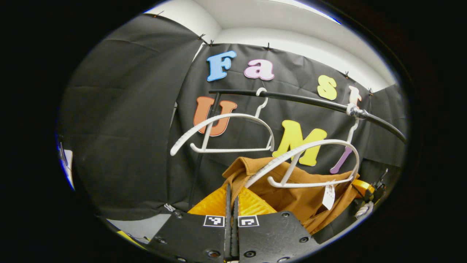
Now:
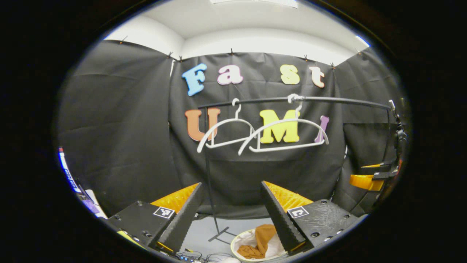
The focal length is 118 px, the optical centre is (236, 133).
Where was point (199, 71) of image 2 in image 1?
[226, 58]
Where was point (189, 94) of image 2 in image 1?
[208, 79]
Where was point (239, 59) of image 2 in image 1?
[275, 56]
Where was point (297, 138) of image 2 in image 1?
[313, 163]
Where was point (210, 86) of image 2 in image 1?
[234, 76]
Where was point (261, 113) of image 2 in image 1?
[284, 122]
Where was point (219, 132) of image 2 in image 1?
[229, 129]
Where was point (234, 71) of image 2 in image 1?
[265, 67]
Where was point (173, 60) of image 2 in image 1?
[203, 42]
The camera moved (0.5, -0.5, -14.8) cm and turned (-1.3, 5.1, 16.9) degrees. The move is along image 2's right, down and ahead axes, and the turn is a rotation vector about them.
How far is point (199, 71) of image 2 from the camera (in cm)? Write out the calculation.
Same point in image 1: (226, 58)
Lens distortion: too large to triangulate
Depth ≈ 82.3 cm
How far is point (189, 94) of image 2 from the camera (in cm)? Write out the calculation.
Same point in image 1: (208, 79)
Lens distortion: too large to triangulate
Depth ≈ 86.0 cm
